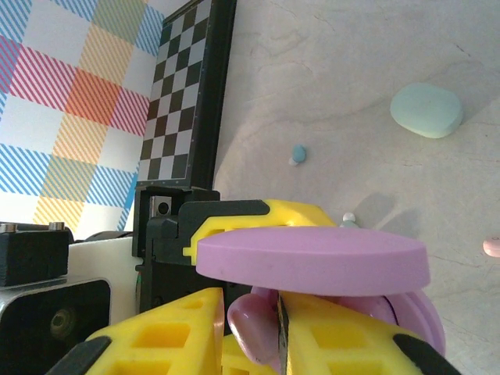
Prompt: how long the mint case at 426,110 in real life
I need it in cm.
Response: 6.1

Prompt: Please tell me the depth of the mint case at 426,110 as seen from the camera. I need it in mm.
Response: 268

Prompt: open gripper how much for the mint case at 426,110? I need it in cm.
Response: 4.3

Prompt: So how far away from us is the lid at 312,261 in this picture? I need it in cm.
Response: 6.2

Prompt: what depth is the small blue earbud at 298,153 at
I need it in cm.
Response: 37.4

